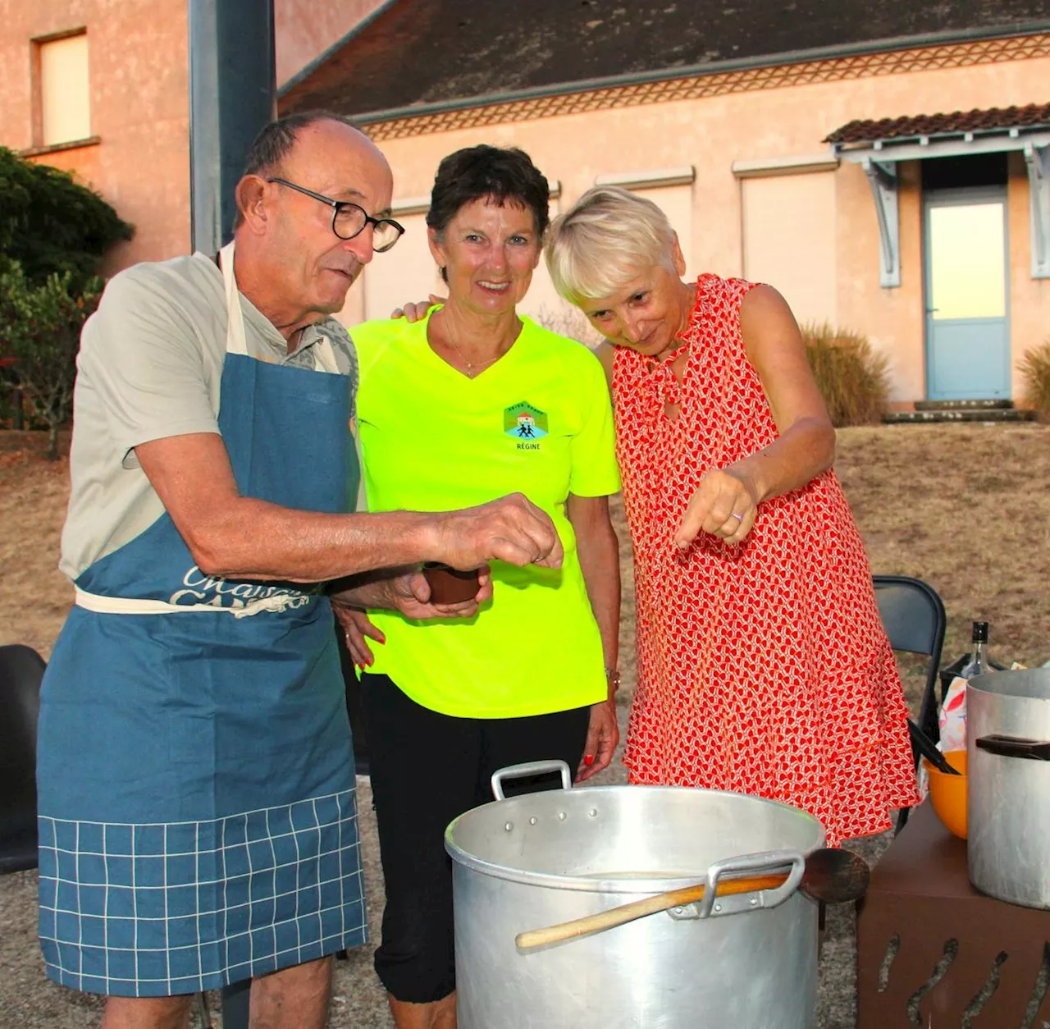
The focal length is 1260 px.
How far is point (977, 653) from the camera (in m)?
3.545
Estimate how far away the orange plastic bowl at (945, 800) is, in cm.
244.8
